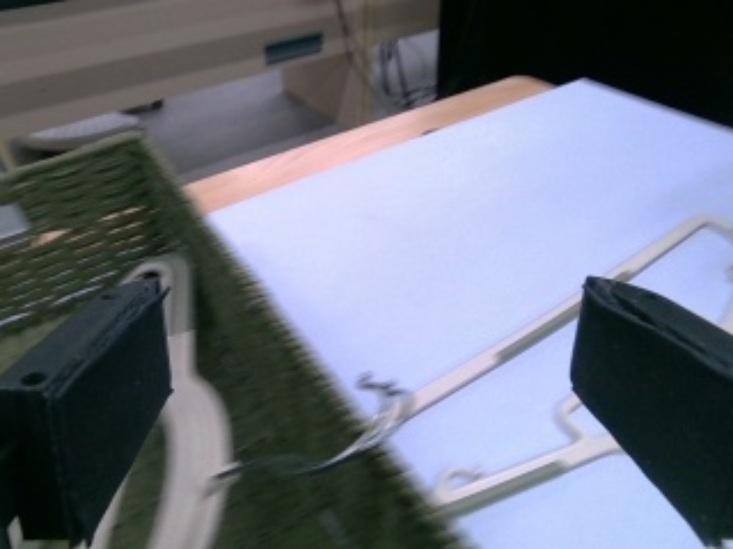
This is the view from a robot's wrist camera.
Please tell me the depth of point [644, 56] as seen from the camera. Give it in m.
1.062
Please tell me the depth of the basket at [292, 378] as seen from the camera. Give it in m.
0.214
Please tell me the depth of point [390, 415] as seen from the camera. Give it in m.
0.306
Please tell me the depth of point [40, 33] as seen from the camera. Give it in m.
1.118
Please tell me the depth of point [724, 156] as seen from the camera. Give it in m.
0.561
